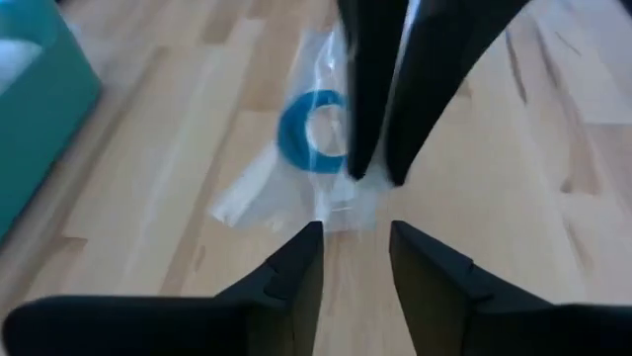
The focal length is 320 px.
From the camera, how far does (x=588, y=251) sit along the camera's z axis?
0.214 meters

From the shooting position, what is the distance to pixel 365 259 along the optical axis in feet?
0.723

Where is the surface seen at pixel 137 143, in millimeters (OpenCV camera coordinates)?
(-168, -35, 294)

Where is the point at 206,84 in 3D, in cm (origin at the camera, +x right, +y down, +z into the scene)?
(-11.8, -10.2, 33.6)

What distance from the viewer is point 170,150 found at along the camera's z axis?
28.7cm

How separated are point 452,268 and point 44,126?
1.090 feet

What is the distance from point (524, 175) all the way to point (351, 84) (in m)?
0.221

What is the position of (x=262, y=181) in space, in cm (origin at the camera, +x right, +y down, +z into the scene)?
(-4.6, 0.0, 26.2)

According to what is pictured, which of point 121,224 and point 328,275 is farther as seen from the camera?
point 121,224

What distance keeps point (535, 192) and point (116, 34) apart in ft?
1.626

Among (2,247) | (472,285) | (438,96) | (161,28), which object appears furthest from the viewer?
(161,28)

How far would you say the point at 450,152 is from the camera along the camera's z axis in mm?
267

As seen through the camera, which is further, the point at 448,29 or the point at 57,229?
the point at 57,229

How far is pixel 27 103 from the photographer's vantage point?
246 millimetres

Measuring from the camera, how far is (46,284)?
0.737 feet

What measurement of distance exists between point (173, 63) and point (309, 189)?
0.236 metres

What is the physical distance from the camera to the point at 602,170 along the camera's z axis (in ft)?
0.814

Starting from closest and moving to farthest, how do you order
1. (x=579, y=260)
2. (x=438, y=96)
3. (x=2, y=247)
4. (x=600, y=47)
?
(x=438, y=96) < (x=579, y=260) < (x=2, y=247) < (x=600, y=47)

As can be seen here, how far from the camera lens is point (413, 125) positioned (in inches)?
3.64

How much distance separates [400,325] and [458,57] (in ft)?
0.545

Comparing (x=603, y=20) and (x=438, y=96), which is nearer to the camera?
(x=438, y=96)

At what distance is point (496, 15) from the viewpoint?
0.079 meters

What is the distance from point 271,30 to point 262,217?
25.4 centimetres
